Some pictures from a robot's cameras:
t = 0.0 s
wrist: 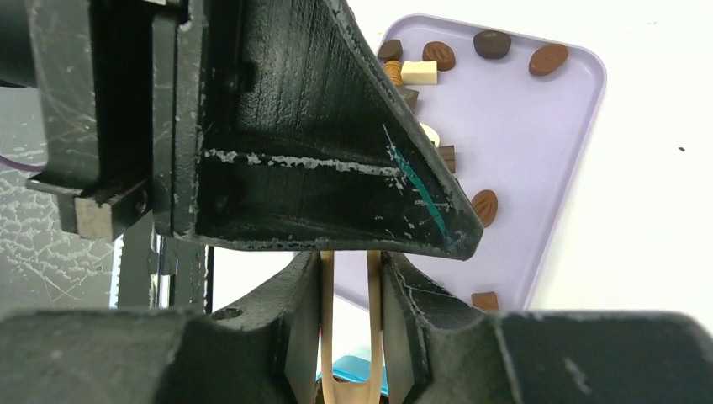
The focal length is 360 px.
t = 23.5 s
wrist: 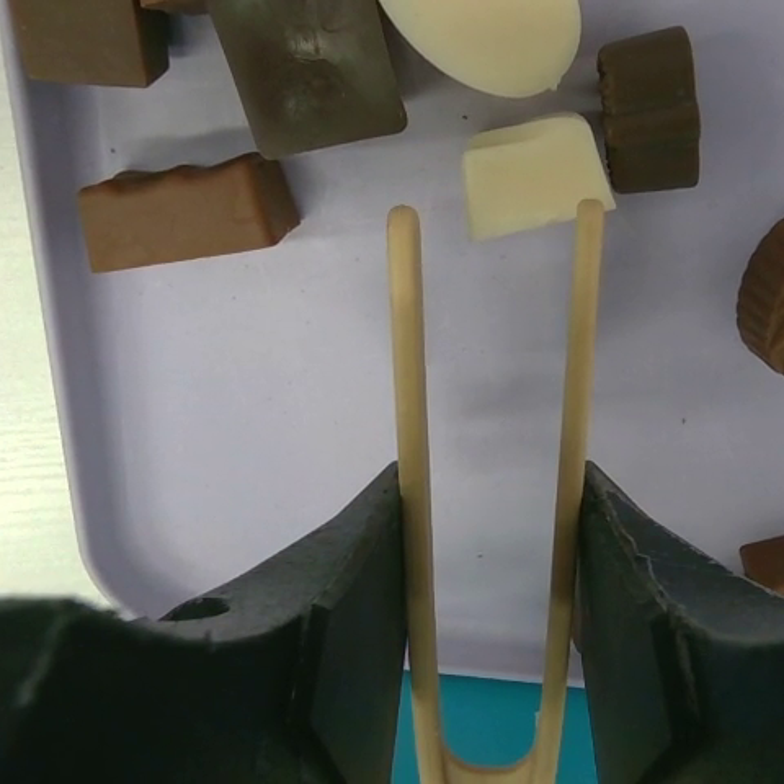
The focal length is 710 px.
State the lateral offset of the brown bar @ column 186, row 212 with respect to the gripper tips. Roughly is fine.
Left by 55 millimeters.

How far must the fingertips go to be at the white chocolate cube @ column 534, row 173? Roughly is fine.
62 millimeters.

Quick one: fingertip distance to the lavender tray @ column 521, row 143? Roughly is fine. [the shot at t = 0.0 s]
262 millimeters.

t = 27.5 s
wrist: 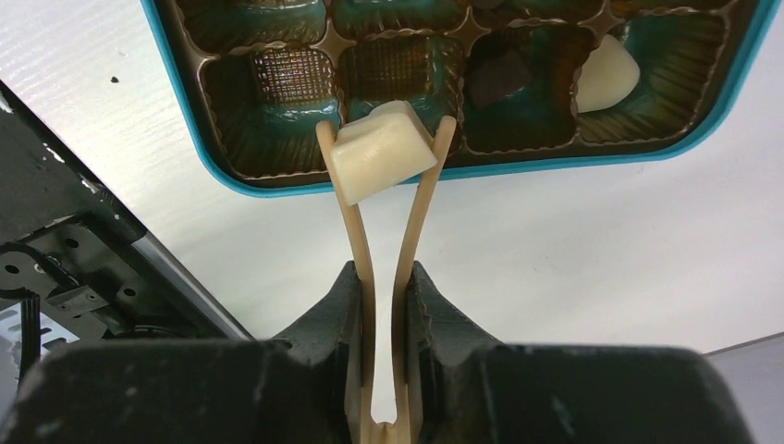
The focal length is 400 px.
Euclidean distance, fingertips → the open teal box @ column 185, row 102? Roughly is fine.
86 millimeters.

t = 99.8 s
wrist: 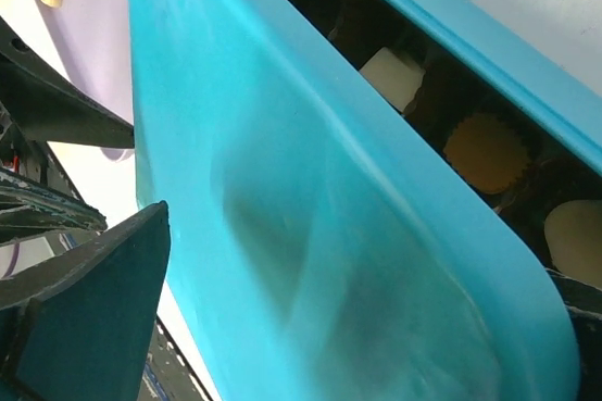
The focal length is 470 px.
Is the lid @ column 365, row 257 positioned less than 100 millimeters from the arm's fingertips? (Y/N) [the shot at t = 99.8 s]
Y.

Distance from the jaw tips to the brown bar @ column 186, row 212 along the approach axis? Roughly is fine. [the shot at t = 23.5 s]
25 millimeters.

